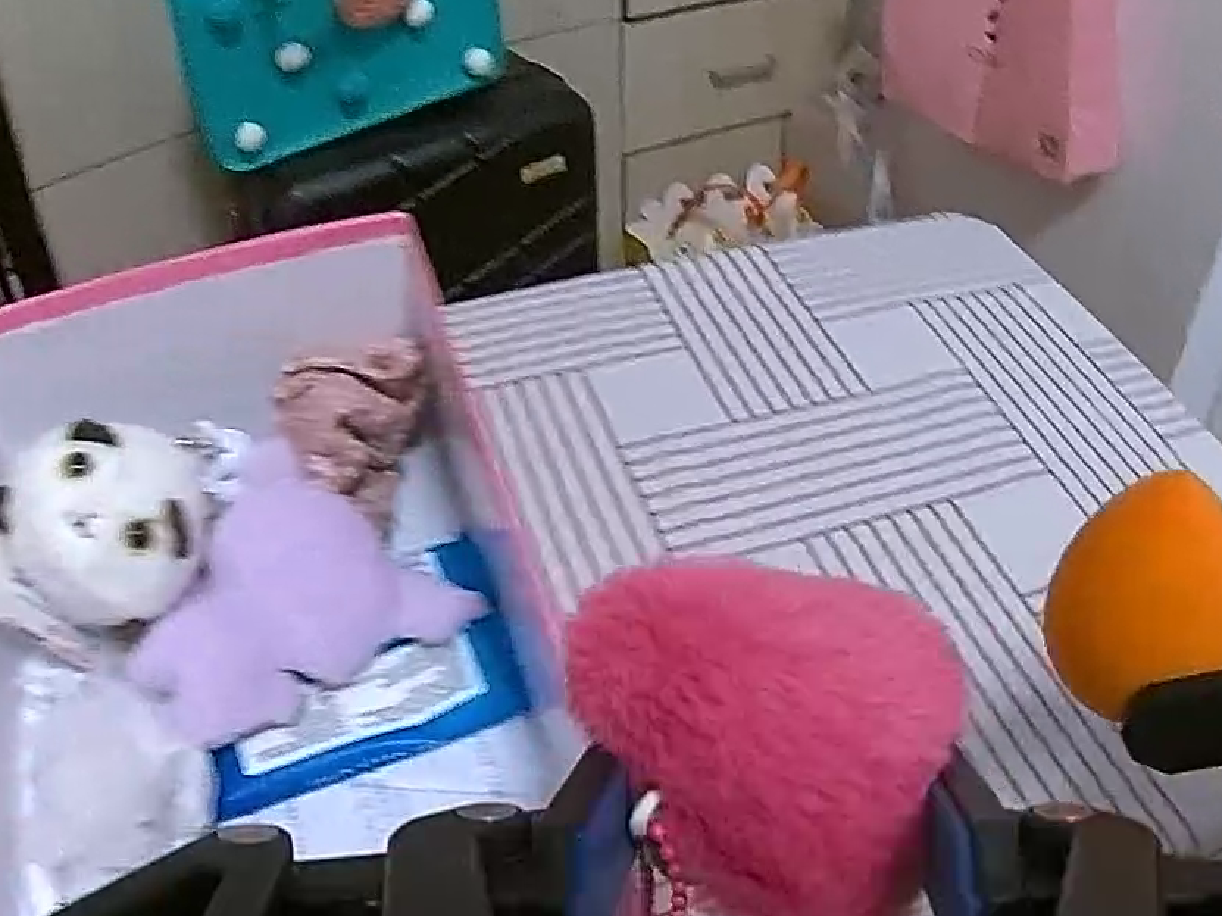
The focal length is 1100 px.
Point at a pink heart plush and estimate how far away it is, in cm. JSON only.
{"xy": [790, 712], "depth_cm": 14.2}
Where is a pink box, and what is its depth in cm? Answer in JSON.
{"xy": [184, 340], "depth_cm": 39.8}
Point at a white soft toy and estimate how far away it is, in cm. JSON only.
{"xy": [94, 512], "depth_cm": 30.1}
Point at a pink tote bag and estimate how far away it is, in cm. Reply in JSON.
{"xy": [1002, 21], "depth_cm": 105.6}
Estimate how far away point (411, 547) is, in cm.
42.3
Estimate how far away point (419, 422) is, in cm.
45.1
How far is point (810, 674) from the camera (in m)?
0.144
